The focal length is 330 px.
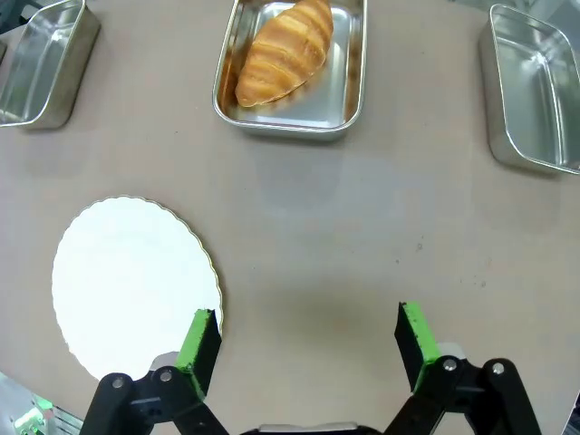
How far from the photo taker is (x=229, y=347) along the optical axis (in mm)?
309

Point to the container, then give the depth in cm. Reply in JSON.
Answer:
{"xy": [291, 114], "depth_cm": 31.3}

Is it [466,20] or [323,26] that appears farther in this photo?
[466,20]

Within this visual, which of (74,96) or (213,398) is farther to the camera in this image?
(74,96)

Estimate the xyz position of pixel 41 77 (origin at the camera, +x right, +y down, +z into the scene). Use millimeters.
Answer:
(-363, -214, 341)

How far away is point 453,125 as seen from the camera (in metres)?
0.298

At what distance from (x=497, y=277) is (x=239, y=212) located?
0.892ft

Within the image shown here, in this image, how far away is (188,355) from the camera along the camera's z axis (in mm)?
106

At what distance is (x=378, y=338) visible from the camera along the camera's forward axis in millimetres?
297

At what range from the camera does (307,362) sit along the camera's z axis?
11.90 inches

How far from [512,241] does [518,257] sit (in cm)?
2.0

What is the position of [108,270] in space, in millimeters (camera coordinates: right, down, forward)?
(-198, 50, 315)

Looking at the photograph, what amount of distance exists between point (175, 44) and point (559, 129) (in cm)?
46.7

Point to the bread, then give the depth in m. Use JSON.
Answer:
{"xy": [283, 49], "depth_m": 0.270}

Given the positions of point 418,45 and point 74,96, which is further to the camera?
point 74,96

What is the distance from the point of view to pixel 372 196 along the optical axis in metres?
0.304

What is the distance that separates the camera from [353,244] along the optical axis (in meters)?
0.304

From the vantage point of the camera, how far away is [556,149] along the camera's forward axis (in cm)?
28.5

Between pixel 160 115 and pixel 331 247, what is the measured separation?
230 millimetres
